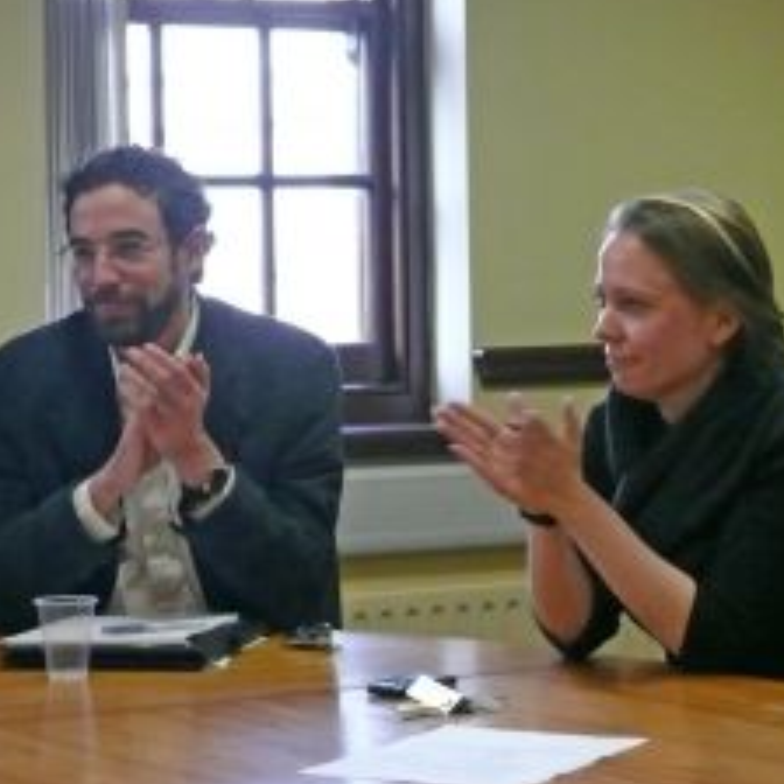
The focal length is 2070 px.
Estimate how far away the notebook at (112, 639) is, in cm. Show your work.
Endpoints: (0, 644), (255, 639)
Physical size ≈ 31.6 cm
Size in pixels = √((255 − 0)² + (644 − 639)²) = 255 px
Depth = focal length × physical size ÷ size in pixels = 2070 × 31.6 ÷ 255 = 256.5 cm
